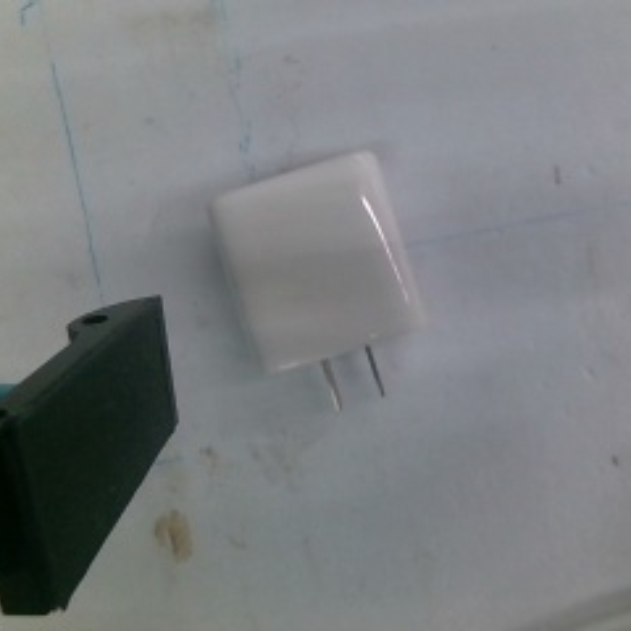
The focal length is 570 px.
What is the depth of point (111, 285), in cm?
17.4
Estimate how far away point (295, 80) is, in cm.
17.2
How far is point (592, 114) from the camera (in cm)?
17.0
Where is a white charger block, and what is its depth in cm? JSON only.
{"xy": [308, 230], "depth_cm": 14.7}
